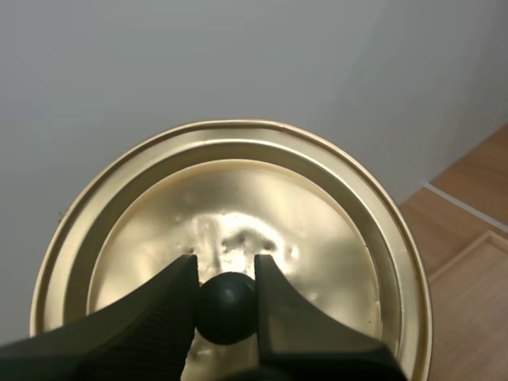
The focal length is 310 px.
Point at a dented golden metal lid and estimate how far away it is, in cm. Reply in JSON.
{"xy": [226, 192], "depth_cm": 14.9}
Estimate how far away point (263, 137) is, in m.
0.145
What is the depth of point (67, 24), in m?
0.229
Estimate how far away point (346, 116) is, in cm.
42.8
